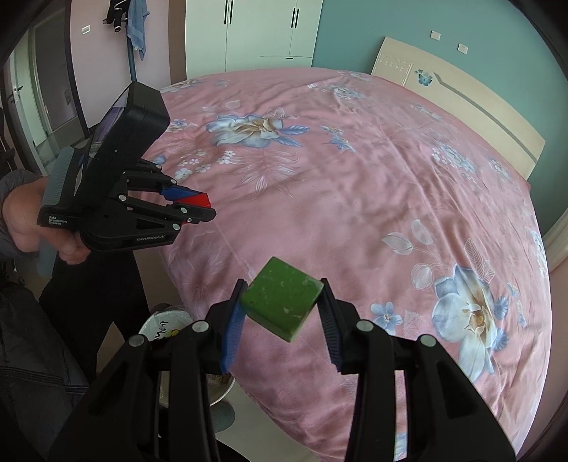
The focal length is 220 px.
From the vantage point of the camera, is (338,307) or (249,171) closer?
(338,307)

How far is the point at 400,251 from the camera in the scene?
0.30 metres

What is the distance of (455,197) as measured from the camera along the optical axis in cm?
42.2

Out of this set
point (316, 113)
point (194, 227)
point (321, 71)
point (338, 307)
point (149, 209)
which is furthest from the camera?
point (321, 71)

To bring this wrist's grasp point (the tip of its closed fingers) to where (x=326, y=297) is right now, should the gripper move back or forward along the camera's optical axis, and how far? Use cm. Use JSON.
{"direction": "back", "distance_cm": 3.2}

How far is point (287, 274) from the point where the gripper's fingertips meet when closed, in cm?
3.1

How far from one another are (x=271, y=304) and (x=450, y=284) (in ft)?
1.08

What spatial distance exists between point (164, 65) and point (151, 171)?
2.45 meters

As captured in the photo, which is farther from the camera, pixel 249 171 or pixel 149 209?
pixel 249 171

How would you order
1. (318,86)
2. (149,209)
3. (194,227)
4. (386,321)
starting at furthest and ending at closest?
(318,86), (194,227), (386,321), (149,209)

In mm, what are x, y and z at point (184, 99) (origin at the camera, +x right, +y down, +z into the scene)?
(-342, -468, 603)

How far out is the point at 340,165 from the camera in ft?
1.39

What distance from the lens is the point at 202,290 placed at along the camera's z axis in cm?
26.7

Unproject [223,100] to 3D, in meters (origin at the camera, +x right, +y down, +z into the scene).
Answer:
(-0.191, -0.432, 0.600)

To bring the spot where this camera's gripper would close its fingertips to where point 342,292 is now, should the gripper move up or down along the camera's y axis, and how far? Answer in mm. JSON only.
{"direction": "down", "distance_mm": 35}

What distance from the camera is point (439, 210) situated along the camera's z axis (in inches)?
15.38

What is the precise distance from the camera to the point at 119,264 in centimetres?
39.8

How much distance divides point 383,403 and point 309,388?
0.19 metres

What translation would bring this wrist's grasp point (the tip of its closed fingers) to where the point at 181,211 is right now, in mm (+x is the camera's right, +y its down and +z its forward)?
(-94, -56, 58)

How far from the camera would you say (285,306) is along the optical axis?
0.303 ft

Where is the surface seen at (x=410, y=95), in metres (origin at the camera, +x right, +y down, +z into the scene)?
(1.034, -1.099, 1.259)

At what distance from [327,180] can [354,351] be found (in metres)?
0.35

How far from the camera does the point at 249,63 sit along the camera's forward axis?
169.2 cm

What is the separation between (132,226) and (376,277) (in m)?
0.28

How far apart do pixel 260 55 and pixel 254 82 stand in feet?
4.94

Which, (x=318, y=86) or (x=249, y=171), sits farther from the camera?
(x=318, y=86)

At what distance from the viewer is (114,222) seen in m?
0.12
